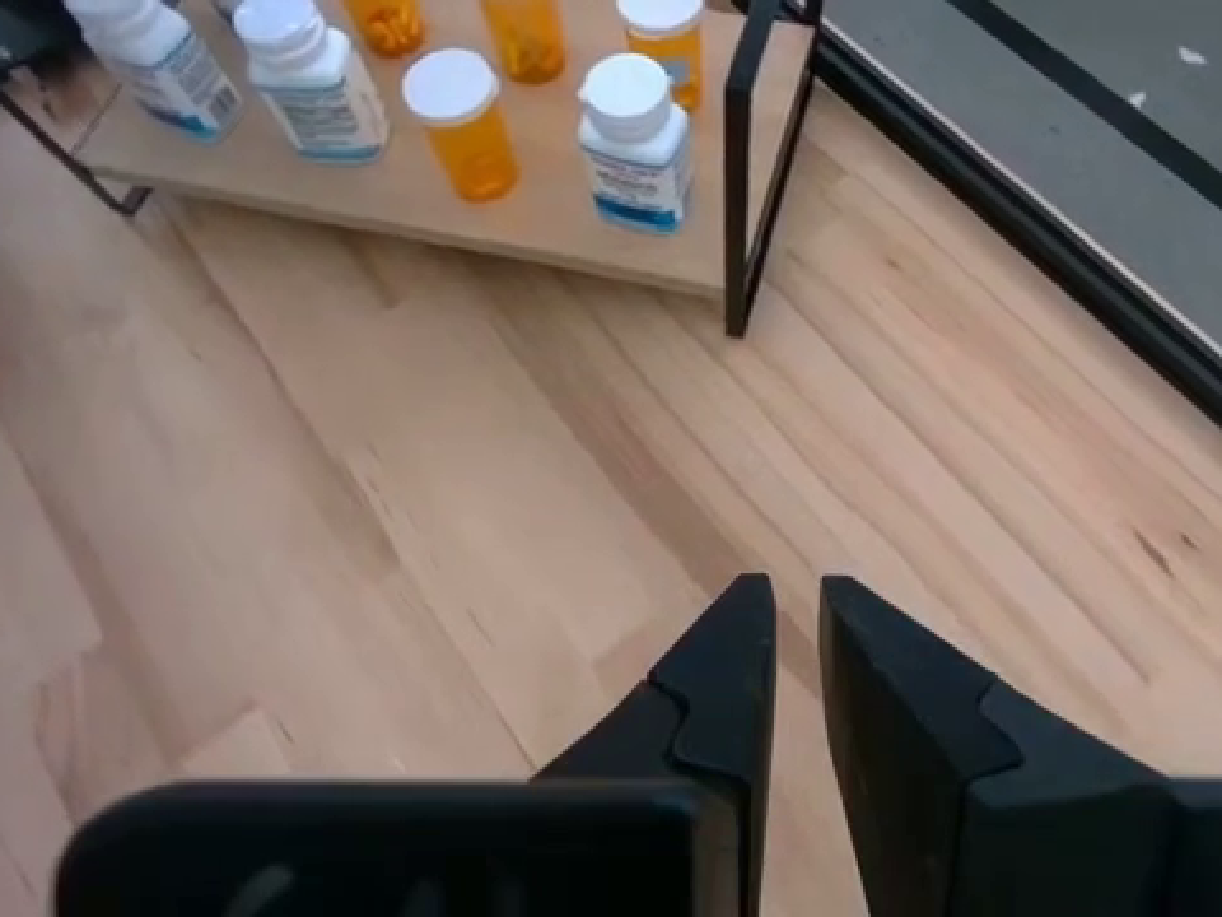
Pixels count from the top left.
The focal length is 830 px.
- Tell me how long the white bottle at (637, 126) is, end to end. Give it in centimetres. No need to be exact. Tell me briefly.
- Looks like 9 cm.
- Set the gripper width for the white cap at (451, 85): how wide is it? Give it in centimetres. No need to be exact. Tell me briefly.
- About 5 cm.
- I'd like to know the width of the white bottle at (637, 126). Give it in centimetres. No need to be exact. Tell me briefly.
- About 5 cm, judging by the image.
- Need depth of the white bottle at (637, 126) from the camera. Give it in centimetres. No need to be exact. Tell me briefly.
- 38 cm from the camera.
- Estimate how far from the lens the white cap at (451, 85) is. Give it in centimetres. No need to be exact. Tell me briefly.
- Estimated at 40 cm.
